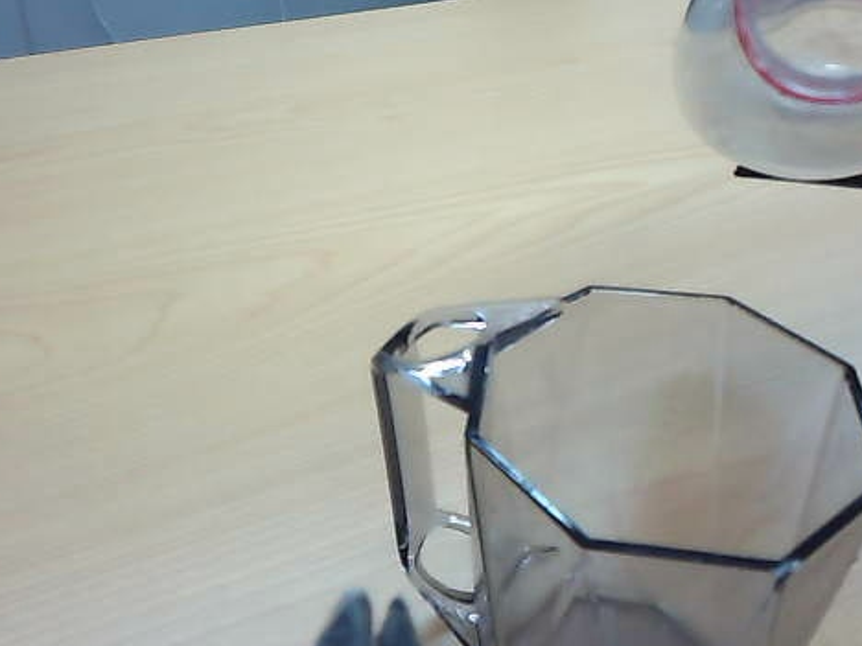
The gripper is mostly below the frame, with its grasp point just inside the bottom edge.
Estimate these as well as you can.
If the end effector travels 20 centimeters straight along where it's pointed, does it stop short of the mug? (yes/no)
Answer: No.
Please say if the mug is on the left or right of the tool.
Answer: Pretty sure it's right.
